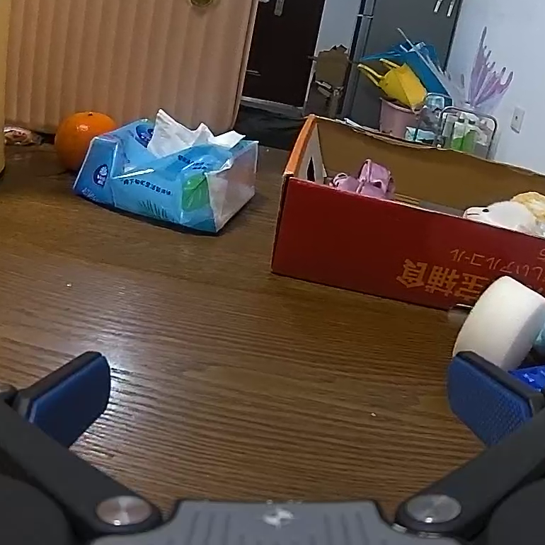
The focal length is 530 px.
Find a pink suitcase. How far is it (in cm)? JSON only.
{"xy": [133, 21], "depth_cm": 48.2}
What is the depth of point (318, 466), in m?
0.22
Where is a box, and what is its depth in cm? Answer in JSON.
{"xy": [425, 264], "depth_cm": 35.0}
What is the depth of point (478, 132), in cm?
202.5
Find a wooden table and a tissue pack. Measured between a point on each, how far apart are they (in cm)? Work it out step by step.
Wooden table: at (140, 320), depth ≈ 29.1 cm
Tissue pack: at (170, 174), depth ≈ 40.4 cm
Difference in the image plane ≈ 9.4 cm
Depth difference = 40.4 - 29.1 = 11.3 cm
Straight-line distance = √(difference in the image plane² + depth difference²) = √(9.4² + 11.3²) = 14.7 cm
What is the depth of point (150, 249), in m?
0.37
